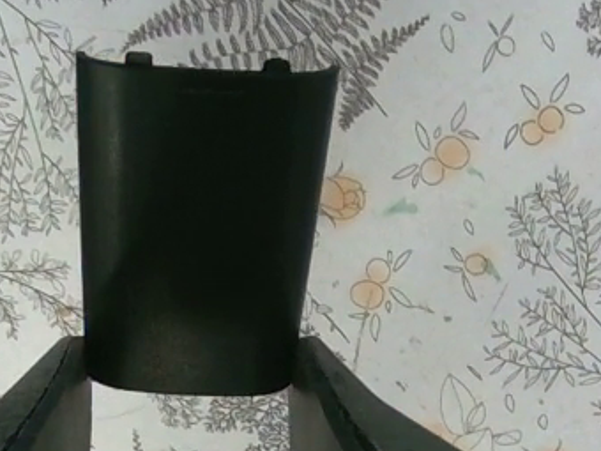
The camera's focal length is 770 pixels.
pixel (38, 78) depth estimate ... 27.7 cm
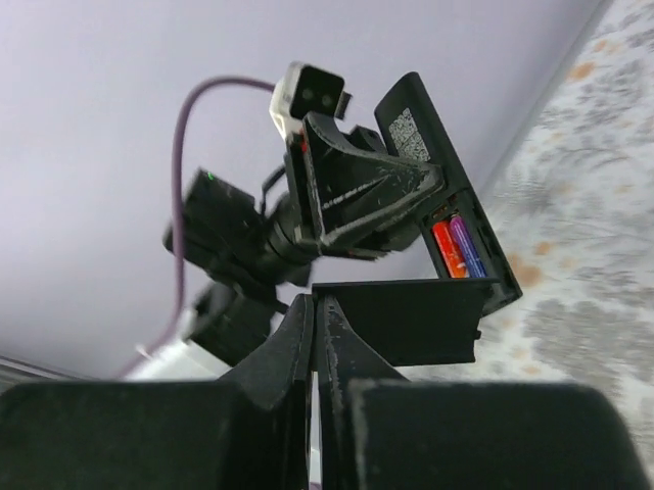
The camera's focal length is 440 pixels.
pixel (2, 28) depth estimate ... 57.2 cm
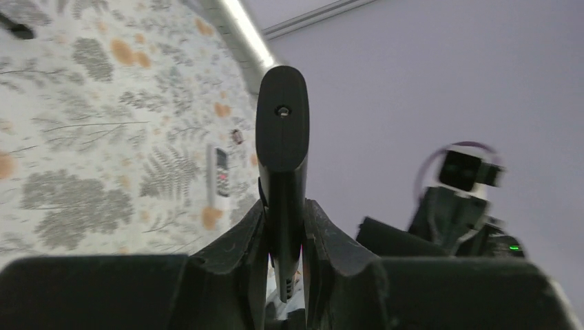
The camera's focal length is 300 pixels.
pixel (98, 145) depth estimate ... 38.1 cm
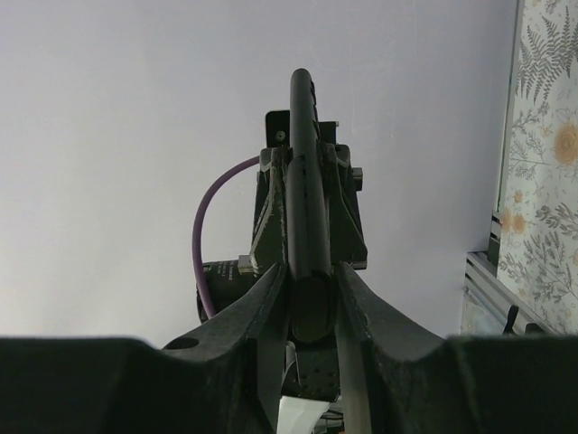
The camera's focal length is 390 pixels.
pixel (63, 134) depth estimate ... 65.0 cm
